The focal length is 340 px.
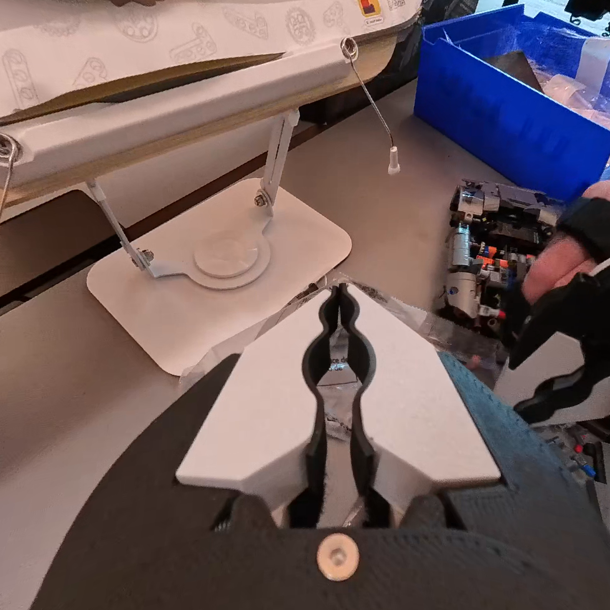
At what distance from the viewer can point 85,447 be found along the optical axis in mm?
259

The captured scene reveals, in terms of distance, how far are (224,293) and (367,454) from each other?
0.28m

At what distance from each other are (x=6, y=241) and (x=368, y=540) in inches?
18.08

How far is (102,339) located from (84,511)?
28.1 cm

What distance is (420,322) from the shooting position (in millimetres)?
307

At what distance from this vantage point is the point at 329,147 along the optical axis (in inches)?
18.41

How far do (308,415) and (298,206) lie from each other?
351mm

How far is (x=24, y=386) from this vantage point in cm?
28.8

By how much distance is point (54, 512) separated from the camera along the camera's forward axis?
23.6 centimetres

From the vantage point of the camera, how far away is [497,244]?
33.2 centimetres

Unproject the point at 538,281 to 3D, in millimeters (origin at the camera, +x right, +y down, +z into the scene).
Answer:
(144, -15, 191)

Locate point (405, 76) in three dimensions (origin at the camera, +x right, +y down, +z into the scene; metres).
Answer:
(0.172, -0.376, 0.561)

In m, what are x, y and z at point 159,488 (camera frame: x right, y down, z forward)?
(-0.026, 0.034, 0.064)

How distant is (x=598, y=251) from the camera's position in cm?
16.2

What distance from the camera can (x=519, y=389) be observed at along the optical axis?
0.20 meters

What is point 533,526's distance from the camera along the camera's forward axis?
5.0 cm

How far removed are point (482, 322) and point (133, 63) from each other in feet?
0.93
